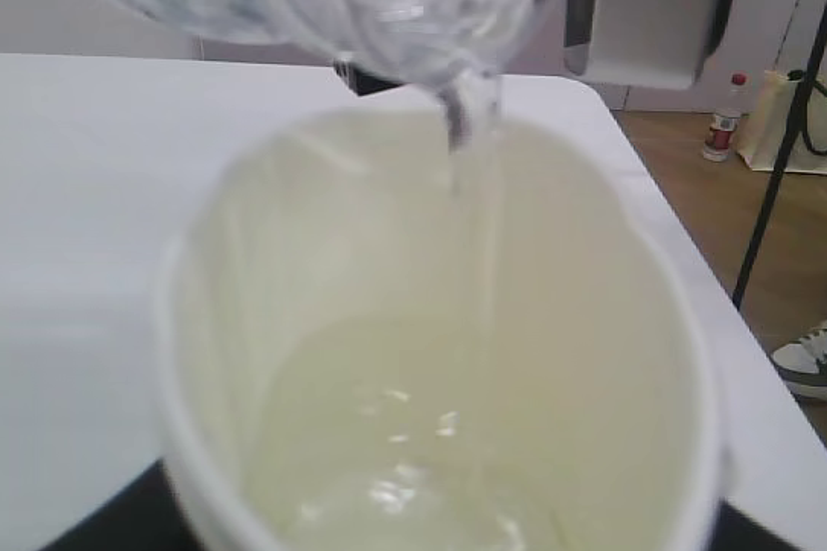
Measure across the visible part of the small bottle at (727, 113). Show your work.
Actual size ≈ 22.2 cm
Opposite edges: (713, 160), (739, 73)
Size in the image = √((739 - 713)² + (160 - 73)²) = 91 px
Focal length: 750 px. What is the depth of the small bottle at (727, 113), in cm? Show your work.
Distance from the camera = focal length × actual size / size in the image = 750 × 22.2 / 91 = 183.0 cm
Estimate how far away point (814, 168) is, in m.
1.814
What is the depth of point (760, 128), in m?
1.785
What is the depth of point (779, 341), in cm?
128.3
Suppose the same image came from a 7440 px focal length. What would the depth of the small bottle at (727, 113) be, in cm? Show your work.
Distance from the camera = focal length × actual size / size in the image = 7440 × 22.2 / 91 = 1815.0 cm
